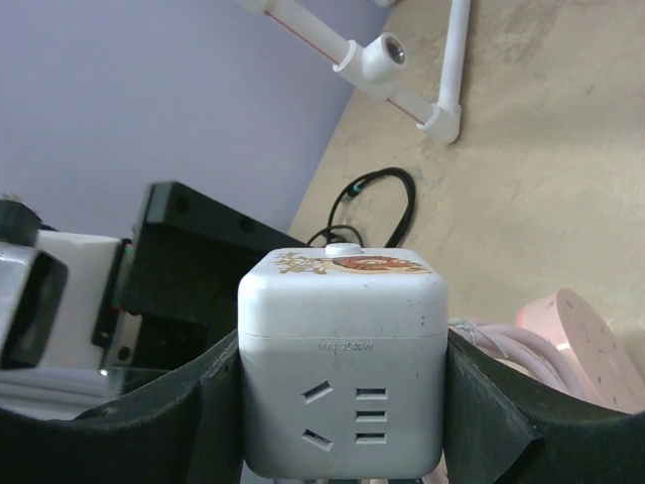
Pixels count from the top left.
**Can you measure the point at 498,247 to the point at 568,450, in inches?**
approx 15.4 in

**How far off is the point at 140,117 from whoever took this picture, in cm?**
It's about 69.1 cm away.

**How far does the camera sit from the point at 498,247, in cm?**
The depth is 41.3 cm.

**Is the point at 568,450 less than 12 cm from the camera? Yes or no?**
yes

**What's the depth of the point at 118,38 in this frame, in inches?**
Depth: 25.8 in.

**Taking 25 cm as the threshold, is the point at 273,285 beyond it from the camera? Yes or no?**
no

